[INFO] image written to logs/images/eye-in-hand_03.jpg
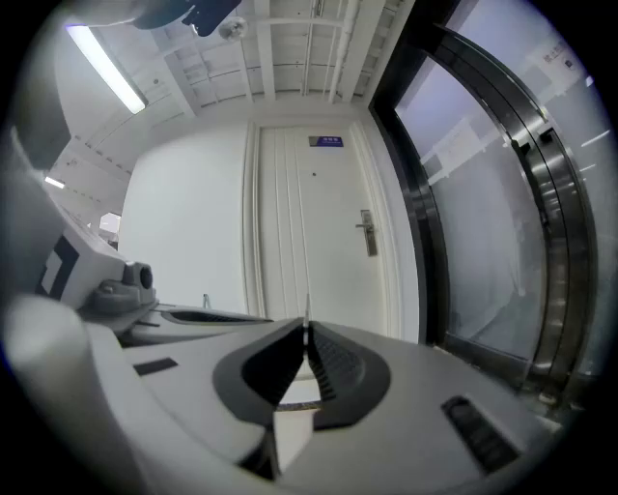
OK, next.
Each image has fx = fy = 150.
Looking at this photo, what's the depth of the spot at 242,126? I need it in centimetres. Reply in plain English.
Seen from the camera, the spot at 242,126 lies at a depth of 98.3 centimeters.
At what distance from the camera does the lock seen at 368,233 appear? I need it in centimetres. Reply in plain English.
Measured from the camera, the lock seen at 368,233 is 95.0 centimeters away.
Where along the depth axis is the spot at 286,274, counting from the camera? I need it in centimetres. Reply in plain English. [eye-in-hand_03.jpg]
Relative to the camera, the spot at 286,274 sits at a depth of 87.6 centimeters.
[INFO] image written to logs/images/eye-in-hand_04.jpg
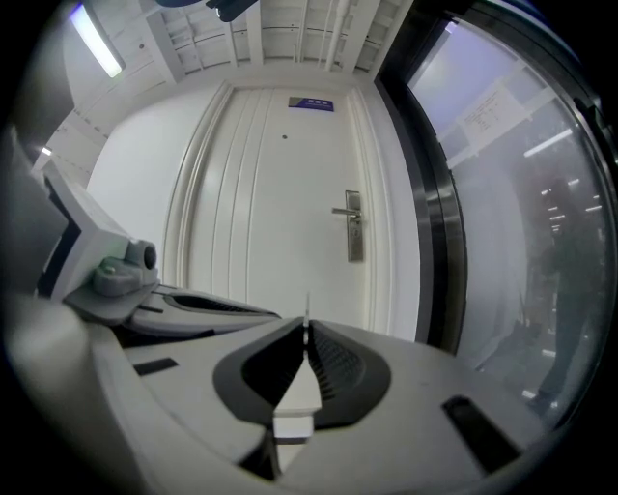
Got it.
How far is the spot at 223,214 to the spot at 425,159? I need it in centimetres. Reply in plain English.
A string stretched from the spot at 223,214 to the spot at 425,159 would measure 108.3 centimeters.
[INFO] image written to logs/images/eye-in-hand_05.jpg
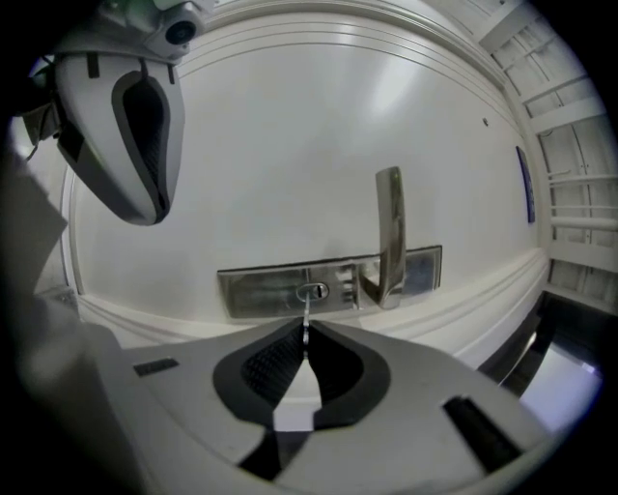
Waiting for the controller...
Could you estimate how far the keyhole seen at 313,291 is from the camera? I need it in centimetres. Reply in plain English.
The picture puts the keyhole seen at 313,291 at a depth of 16.9 centimeters.
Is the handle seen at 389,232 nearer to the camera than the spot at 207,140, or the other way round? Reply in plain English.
When the spot at 207,140 and the handle seen at 389,232 are compared by distance to the camera, the closer is the handle seen at 389,232.
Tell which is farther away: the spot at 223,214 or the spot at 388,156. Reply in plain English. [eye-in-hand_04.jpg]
Given the spot at 223,214 and the spot at 388,156, the farther one from the lens is the spot at 388,156.
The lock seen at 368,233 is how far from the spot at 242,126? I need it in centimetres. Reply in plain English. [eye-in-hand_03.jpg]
In the real scene, the spot at 242,126 and the lock seen at 368,233 are separated by 135.6 centimeters, point to point.
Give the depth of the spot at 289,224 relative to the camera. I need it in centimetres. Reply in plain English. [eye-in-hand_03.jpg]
Relative to the camera, the spot at 289,224 sits at a depth of 92.3 centimeters.
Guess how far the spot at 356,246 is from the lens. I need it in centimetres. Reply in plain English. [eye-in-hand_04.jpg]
The spot at 356,246 appears at a camera distance of 61.3 centimeters.
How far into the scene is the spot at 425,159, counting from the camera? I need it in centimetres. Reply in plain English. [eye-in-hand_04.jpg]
The distance between the lens and the spot at 425,159 is 61.9 centimeters.
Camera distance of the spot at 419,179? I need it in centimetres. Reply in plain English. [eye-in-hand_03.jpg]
The spot at 419,179 appears at a camera distance of 91.4 centimeters.
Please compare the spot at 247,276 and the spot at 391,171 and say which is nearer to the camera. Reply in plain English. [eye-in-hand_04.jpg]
Between the spot at 247,276 and the spot at 391,171, the one more in the foreground is the spot at 247,276.
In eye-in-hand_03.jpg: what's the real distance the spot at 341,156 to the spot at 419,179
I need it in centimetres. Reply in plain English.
The distance of the spot at 341,156 from the spot at 419,179 is about 64.1 centimeters.
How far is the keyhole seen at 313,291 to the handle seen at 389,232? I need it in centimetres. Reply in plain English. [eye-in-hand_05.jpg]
As the crow flies, the keyhole seen at 313,291 to the handle seen at 389,232 is 10.7 centimeters.
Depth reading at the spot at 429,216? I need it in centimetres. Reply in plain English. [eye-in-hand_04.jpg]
From the lens, the spot at 429,216 is about 57.4 centimeters away.
